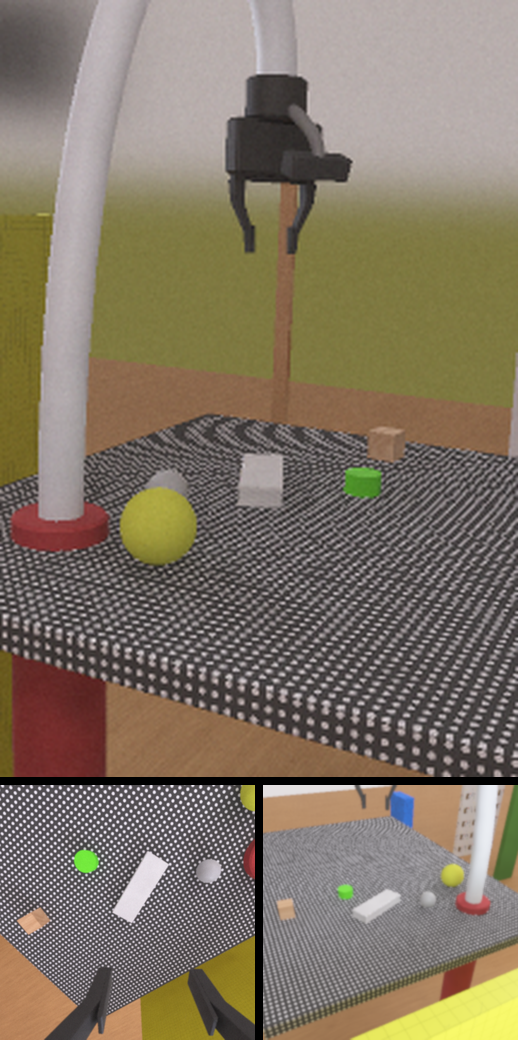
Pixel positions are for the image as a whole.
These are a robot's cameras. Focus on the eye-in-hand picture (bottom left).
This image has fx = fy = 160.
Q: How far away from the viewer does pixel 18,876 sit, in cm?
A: 34.1 cm.
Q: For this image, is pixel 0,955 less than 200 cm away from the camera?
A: Yep.
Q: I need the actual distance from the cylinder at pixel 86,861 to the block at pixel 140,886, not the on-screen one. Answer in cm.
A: 11.1 cm.
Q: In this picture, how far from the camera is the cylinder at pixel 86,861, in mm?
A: 303 mm.
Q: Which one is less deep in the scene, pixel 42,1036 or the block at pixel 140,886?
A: The block at pixel 140,886.
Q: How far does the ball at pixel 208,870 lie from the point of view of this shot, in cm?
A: 28.3 cm.
